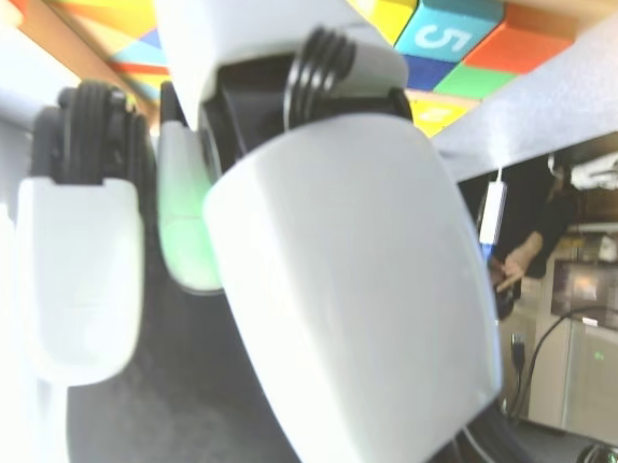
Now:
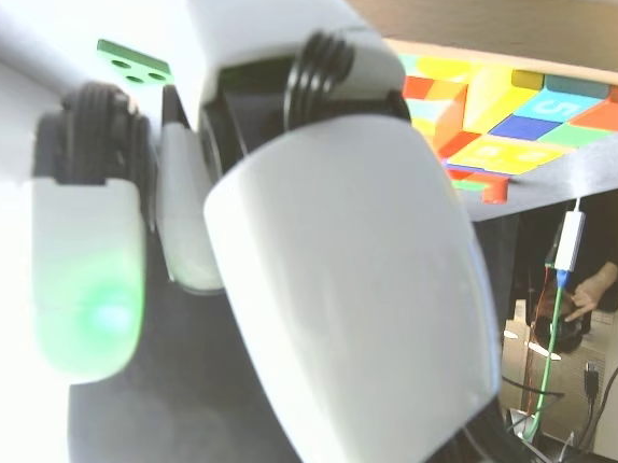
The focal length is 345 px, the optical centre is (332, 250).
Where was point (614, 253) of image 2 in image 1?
[538, 223]
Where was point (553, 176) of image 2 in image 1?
[471, 143]
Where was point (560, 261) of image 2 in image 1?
[484, 234]
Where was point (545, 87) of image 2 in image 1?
[421, 3]
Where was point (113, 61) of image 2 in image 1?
out of view
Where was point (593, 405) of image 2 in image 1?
[521, 375]
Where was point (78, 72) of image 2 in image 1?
out of view
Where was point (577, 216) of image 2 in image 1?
[499, 188]
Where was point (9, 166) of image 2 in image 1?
out of view
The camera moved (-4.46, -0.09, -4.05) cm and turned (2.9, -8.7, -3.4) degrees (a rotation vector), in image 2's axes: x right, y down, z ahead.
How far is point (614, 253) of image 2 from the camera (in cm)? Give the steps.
In image 1: (538, 223)
Lens distortion: too large to triangulate
Depth by eye: about 119.5 cm
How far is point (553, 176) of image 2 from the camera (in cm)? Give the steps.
In image 1: (471, 143)
Lens distortion: too large to triangulate
Depth by eye: about 39.6 cm
